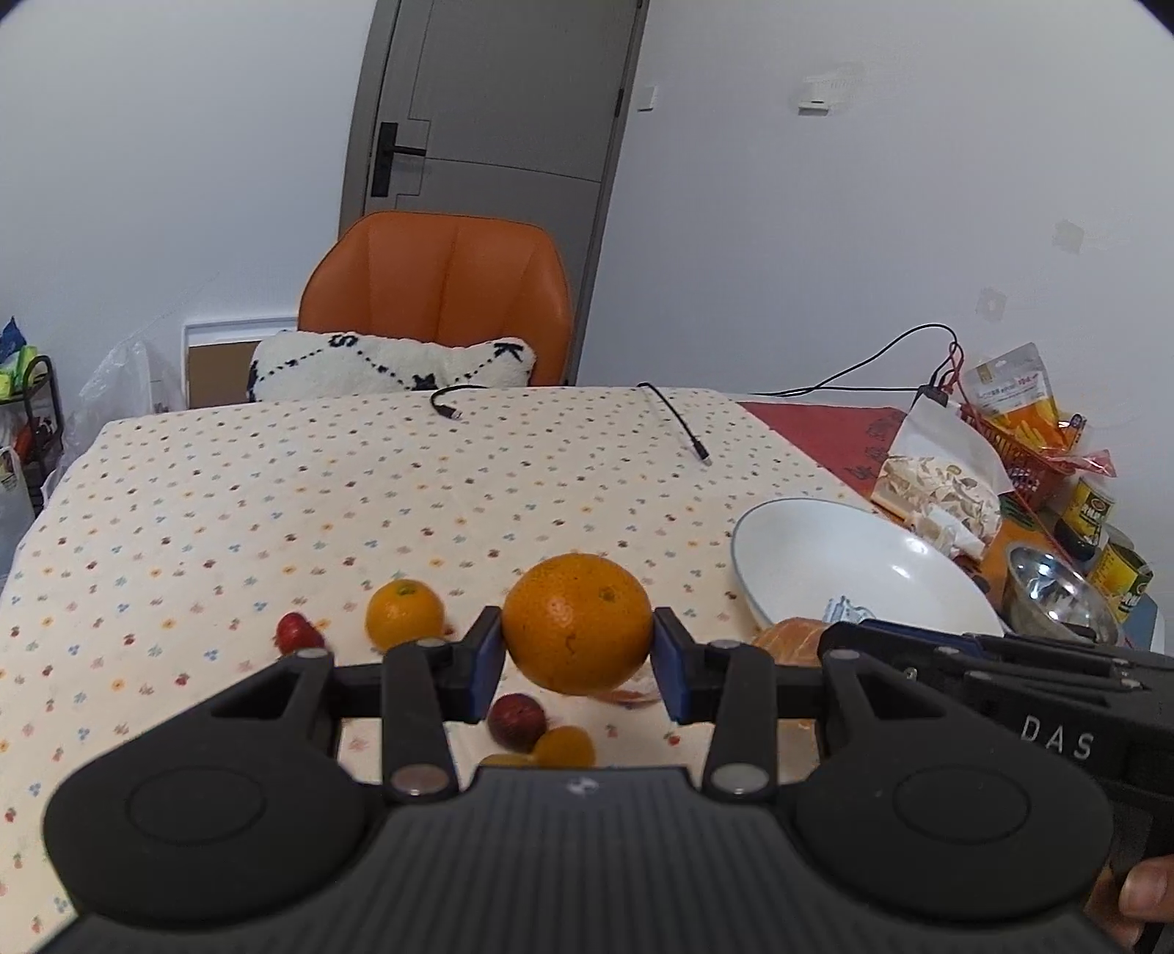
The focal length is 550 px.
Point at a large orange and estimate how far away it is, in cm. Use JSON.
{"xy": [577, 621], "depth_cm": 13.0}
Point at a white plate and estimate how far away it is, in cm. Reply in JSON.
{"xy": [829, 561], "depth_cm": 37.0}
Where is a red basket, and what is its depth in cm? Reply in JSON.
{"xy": [1037, 478], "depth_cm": 58.5}
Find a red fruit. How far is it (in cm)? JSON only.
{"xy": [515, 717], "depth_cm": 21.2}
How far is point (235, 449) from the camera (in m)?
0.38
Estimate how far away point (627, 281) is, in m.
1.68
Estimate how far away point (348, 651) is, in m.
0.24
